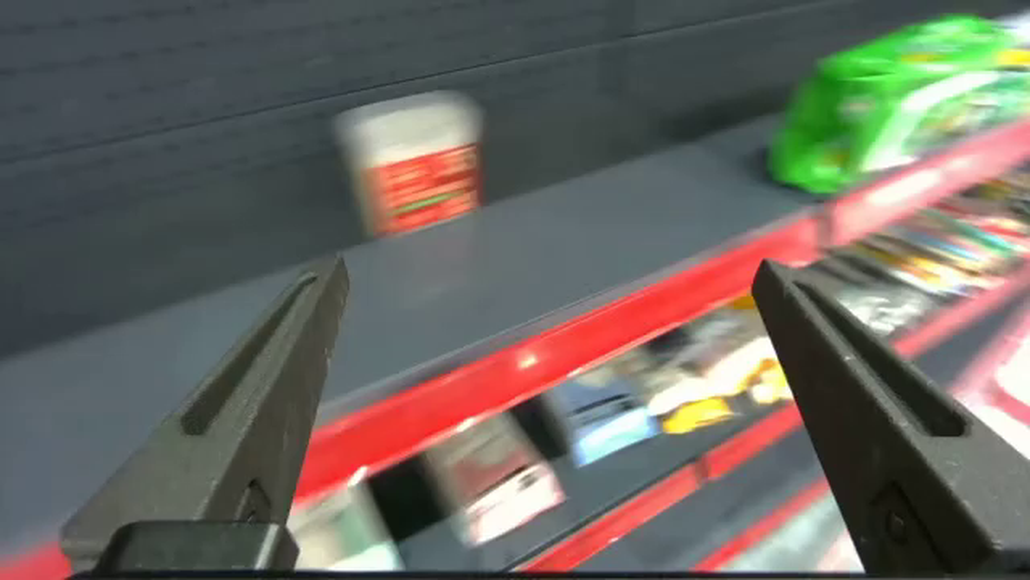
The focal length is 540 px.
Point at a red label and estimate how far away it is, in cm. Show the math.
Location: (424, 186)
Endpoints: (374, 203), (477, 178)
Size in the image = √((477 - 374)² + (203 - 178)²) = 106 px
Real size ≈ 7.6 cm
Depth = focal length · real size / size in the image = 540 · 7.6 / 106 = 38.7 cm
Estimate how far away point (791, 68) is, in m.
0.610
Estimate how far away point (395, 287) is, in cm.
35.7
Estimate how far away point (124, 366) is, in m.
0.322
